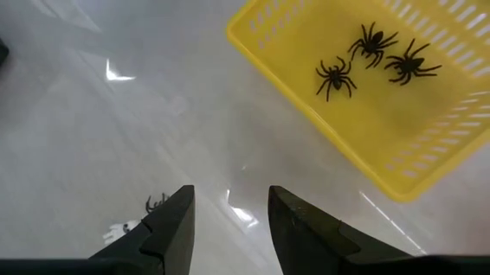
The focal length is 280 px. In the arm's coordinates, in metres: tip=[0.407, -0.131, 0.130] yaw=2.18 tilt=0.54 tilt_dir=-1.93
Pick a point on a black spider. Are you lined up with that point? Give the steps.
Black spider: at (408, 64)
Going straight down, the gripper lands at: (274, 191)
Offset right in the picture: about 0.095 m
Offset up in the picture: about 0.091 m
Picture right, in the arm's axes = (cos(yaw), sin(yaw)) = (cos(2.18), sin(2.18)) = (-0.572, 0.820)
Picture up, in the arm's axes = (-sin(yaw), cos(yaw)) = (-0.820, -0.572)
Move = offset right * picture right + offset up * picture up = 0.095 * (-0.572, 0.820) + 0.091 * (-0.820, -0.572) = (-0.129, 0.026) m
New position = tip + move = (0.407, -0.131) + (-0.129, 0.026) = (0.278, -0.105) m
Distance to move = sqrt((-0.129)^2 + 0.026^2) = 0.132 m
Lined up (within 0.02 m)? 0.132 >= 0.02, so no
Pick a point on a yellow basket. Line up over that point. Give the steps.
Yellow basket: at (408, 129)
Going straight down, the gripper lands at: (274, 191)
Offset right in the picture: about 0.095 m
Offset up in the picture: about 0.045 m
Picture right, in the arm's axes = (cos(yaw), sin(yaw)) = (cos(2.18), sin(2.18)) = (-0.572, 0.820)
Picture up, in the arm's axes = (-sin(yaw), cos(yaw)) = (-0.820, -0.572)
Move = offset right * picture right + offset up * picture up = 0.095 * (-0.572, 0.820) + 0.045 * (-0.820, -0.572) = (-0.091, 0.052) m
New position = tip + move = (0.407, -0.131) + (-0.091, 0.052) = (0.316, -0.079) m
Distance to move = sqrt((-0.091)^2 + 0.052^2) = 0.105 m
Lined up before moving (within 0.02 m)? 0.105 >= 0.02, so no
